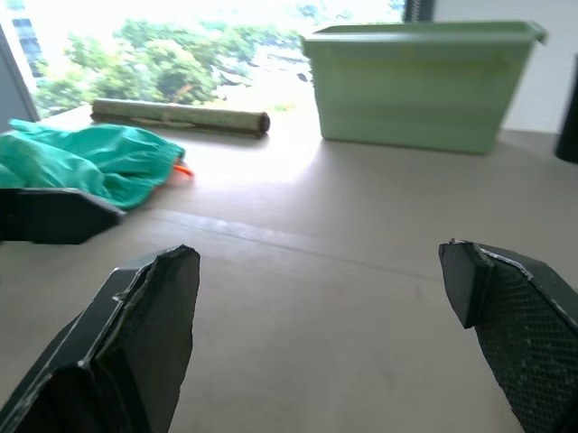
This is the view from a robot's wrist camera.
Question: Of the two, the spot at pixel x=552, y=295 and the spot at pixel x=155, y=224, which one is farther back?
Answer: the spot at pixel x=155, y=224

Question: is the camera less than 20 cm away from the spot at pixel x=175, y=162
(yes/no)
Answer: no

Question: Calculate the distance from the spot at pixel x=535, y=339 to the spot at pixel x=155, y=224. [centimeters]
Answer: roughly 33.6 cm

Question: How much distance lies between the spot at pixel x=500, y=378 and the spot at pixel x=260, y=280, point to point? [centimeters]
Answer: roughly 20.5 cm

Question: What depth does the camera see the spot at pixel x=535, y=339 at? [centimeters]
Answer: roughly 6.6 cm

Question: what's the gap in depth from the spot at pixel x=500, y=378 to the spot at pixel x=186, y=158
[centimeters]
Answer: roughly 40.6 cm

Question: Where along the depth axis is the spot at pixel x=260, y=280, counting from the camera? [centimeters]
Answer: roughly 27.0 cm

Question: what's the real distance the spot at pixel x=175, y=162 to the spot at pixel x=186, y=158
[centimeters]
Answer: roughly 7.0 cm

